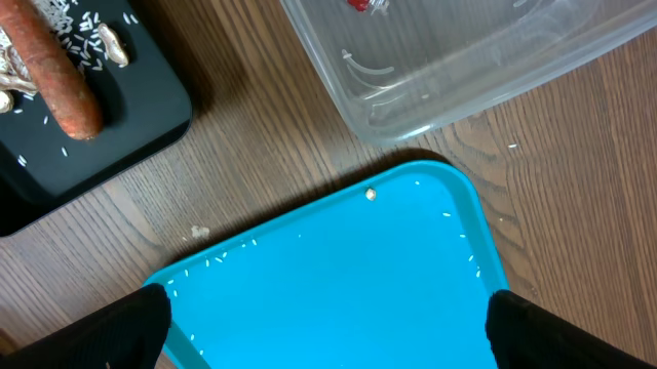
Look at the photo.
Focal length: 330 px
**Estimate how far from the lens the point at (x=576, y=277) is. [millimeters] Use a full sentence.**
From where the picture was taken, the point at (x=576, y=277) is about 309 millimeters away.

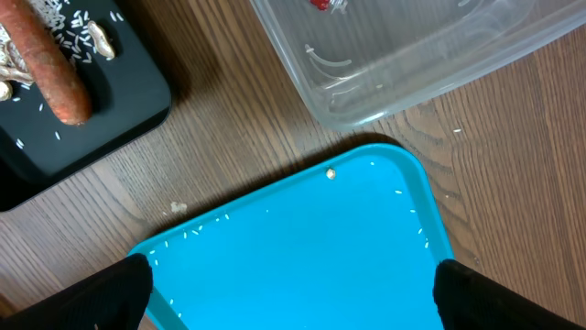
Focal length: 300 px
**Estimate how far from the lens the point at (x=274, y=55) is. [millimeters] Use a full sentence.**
From where the picture was taken, the point at (x=274, y=55) is about 239 millimeters away.

